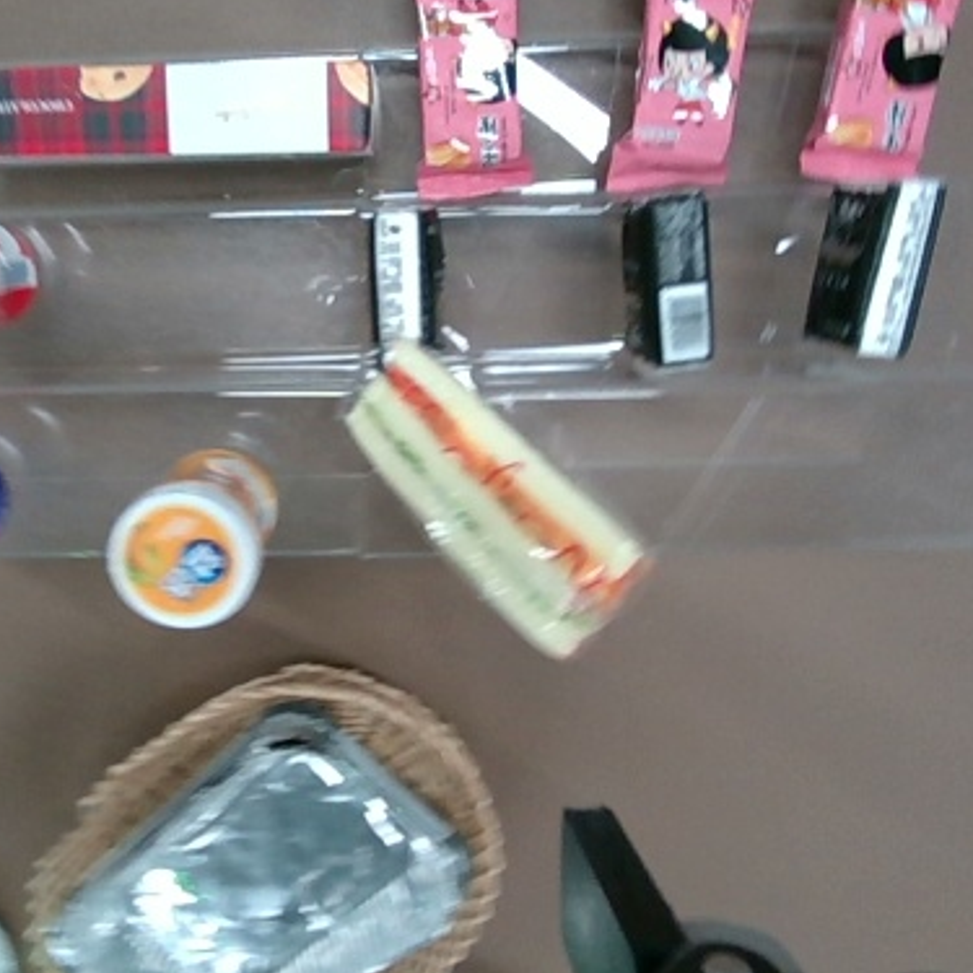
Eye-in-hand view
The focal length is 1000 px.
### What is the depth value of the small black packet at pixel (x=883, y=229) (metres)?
0.420m from the camera.

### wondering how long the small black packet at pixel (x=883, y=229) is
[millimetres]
Somewhere around 69mm.

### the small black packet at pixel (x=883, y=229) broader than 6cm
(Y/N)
N

